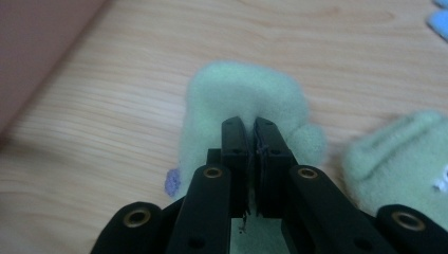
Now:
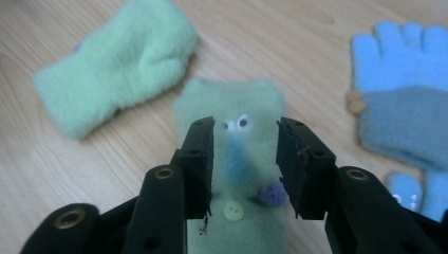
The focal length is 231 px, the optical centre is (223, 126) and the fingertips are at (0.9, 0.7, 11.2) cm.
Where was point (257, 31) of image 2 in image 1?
[335, 62]
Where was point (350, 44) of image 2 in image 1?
[430, 28]
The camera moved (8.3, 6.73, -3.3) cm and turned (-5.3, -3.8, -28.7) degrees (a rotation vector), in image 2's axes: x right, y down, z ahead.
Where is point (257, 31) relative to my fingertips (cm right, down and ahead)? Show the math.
In image 1: (335, 62)
Lens distortion: small
Corrected for the turn = (335, 62) rotated by (5.3, 3.8, 28.7) degrees = (380, 106)
Disparity in x = 380 - 257 = 123 px
Pixels from centre = 380 - 223 = 157 px
Depth = (focal length * move right - pixels from centre * move ahead) / disparity = (231 * 8.3 - 157 * (-3.3)) / 123 = (1917.3 - (-518.1)) / 123 = 2435.4 / 123 = 19.8 cm
Right of the camera = (x - centre x) * depth / focal length = (257 - 223) * 19.8 / 231 = 2.9 cm
Down from the camera = (y - centre y) * depth / focal length = (31 - 126) * 19.8 / 231 = -8.1 cm
From the fingertips = (right, down, depth) - fingertips = (2.9, -8.1, 19.8) - (0.9, 0.7, 11.2) = (2.0, -8.8, 8.6) cm
Would the fingertips close on that exact spot? no
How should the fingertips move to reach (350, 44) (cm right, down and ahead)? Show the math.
In image 1: (430, 28)
Lens distortion: small
Corrected for the turn = (430, 28) rotated by (5.3, 3.8, 28.7) degrees = (494, 123)
Disparity in x = 494 - 350 = 144 px
Pixels from centre = 494 - 223 = 271 px
Depth = (focal length * move right - pixels from centre * move ahead) / disparity = (231 * 8.3 - 271 * (-3.3)) / 144 = (1917.3 - (-894.3)) / 144 = 2811.6 / 144 = 19.5 cm
Right of the camera = (x - centre x) * depth / focal length = (350 - 223) * 19.5 / 231 = 10.7 cm
Down from the camera = (y - centre y) * depth / focal length = (44 - 126) * 19.5 / 231 = -6.9 cm
From the fingertips = (right, down, depth) - fingertips = (10.7, -6.9, 19.5) - (0.9, 0.7, 11.2) = (9.8, -7.6, 8.3) cm
Would the fingertips close on that exact spot? no
